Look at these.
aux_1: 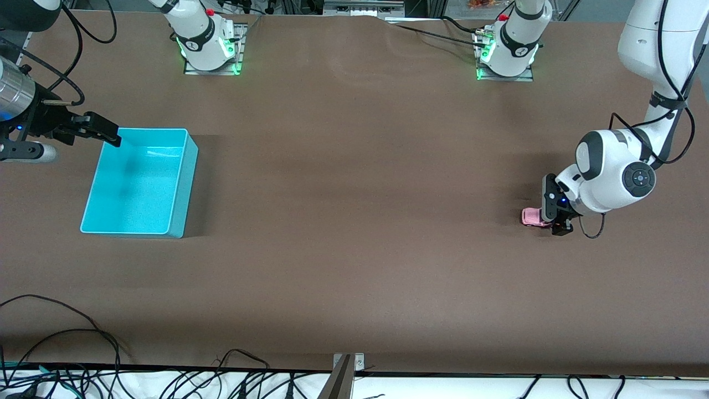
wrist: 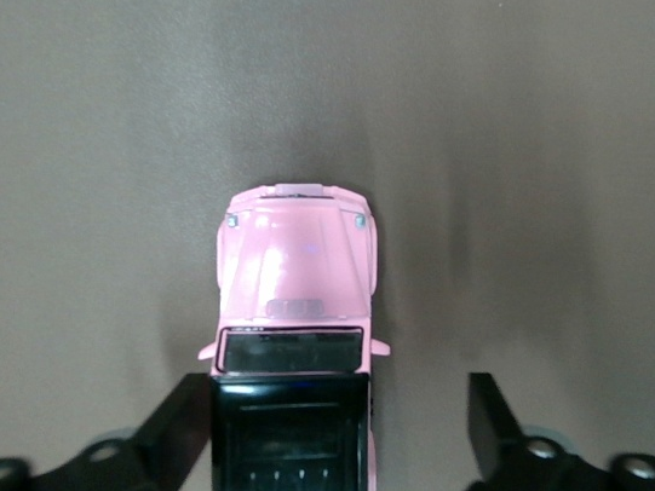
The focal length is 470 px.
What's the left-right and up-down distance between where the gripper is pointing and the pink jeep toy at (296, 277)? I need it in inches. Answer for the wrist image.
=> left: 0.5; up: 1.7
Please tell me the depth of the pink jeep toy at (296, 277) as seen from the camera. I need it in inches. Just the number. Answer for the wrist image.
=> 5.5
